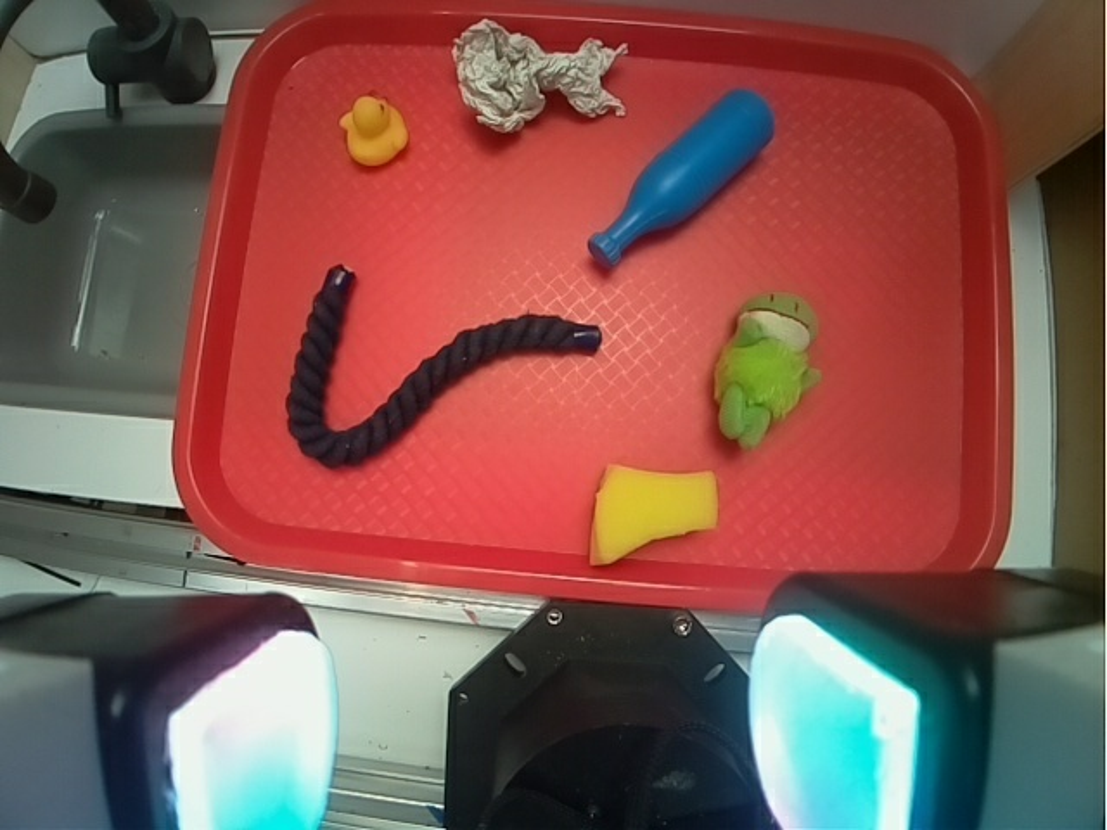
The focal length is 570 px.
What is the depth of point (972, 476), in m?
0.28
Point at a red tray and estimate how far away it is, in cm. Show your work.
Pixel: (870, 211)
Edge pixels: (200, 270), (1010, 337)
Size in the image = √((1010 - 200)² + (337 - 270)²) = 813 px
Physical size ≈ 41.9 cm
Depth = focal length × physical size / size in the image = 570 × 41.9 / 813 = 29.4 cm
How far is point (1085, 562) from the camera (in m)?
0.26
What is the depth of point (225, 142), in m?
0.30
